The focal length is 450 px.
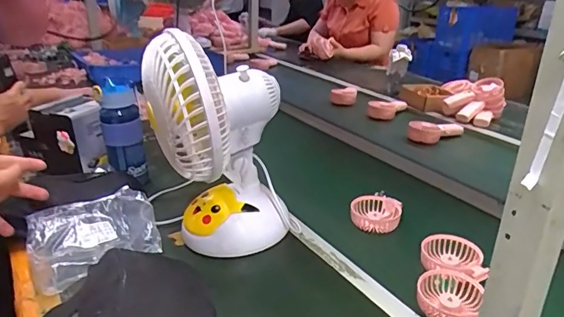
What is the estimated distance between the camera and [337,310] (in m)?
0.575

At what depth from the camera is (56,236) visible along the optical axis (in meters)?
0.667

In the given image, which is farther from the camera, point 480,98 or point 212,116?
point 480,98

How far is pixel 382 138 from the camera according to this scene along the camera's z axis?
56.97 inches

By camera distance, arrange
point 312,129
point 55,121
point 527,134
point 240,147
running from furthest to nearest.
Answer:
1. point 312,129
2. point 55,121
3. point 240,147
4. point 527,134

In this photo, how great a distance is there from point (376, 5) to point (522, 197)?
75.60 inches

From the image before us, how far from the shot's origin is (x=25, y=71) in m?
1.804

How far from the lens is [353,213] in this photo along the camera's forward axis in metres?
0.816

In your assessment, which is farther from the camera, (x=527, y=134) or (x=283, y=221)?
(x=283, y=221)

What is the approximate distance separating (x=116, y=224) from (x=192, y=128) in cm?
23.5

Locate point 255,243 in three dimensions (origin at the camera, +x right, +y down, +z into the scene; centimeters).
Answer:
(-4.1, 13.2, 70.2)

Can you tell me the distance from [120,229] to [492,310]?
513 millimetres

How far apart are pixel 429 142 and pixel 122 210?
84.1 centimetres

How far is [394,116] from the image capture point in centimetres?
142.3

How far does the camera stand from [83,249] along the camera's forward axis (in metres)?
0.659

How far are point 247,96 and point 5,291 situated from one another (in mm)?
610

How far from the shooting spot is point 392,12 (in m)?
2.185

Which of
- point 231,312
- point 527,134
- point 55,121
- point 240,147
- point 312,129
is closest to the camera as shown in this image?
point 527,134

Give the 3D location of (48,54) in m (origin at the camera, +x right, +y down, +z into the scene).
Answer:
(-1.061, -0.474, 2.050)

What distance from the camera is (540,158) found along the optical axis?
0.379 m

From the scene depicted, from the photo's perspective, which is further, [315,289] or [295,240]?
[295,240]

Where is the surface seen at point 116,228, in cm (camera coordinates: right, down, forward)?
(-25.1, 10.6, 68.5)

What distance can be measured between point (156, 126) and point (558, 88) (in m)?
0.476
